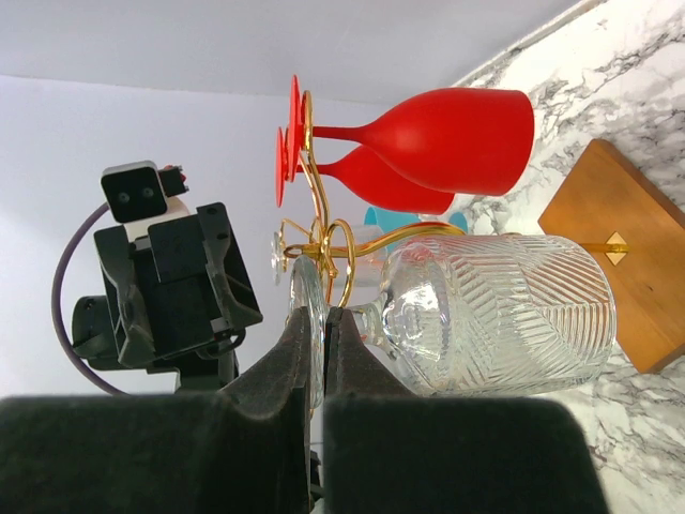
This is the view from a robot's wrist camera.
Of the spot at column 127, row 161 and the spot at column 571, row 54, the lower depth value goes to the spot at column 571, row 54.
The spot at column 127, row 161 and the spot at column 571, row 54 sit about 800 mm from each other.
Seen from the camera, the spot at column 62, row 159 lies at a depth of 825 mm.
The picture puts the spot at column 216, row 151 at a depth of 889 mm.
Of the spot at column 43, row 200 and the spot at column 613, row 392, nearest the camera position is the spot at column 613, row 392.
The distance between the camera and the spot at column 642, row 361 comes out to 384 mm.
